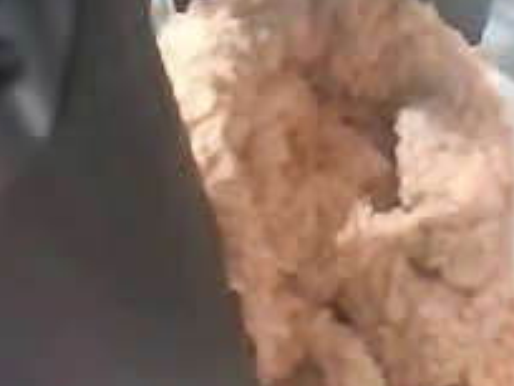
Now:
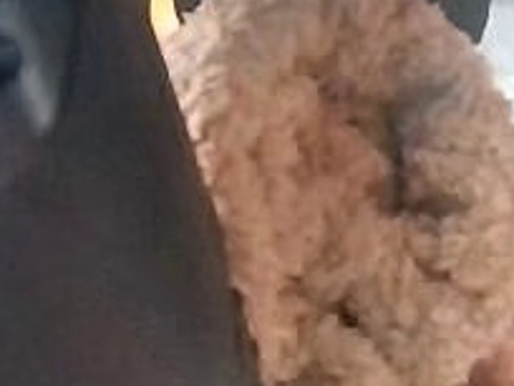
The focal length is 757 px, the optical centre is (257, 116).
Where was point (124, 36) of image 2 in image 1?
on the gripper
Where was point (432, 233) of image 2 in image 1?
moved
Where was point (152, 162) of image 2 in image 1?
on the gripper
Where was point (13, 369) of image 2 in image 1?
on the gripper
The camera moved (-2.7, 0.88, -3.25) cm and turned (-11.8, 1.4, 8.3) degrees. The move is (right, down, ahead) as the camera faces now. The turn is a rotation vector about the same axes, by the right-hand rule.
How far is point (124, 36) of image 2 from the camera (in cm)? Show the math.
In image 1: it moves with the camera, so can't triangulate
Depth by eye ≈ 6.1 cm
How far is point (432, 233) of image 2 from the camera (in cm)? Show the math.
In image 1: it moved, so can't triangulate
Depth by eye ≈ 7.3 cm
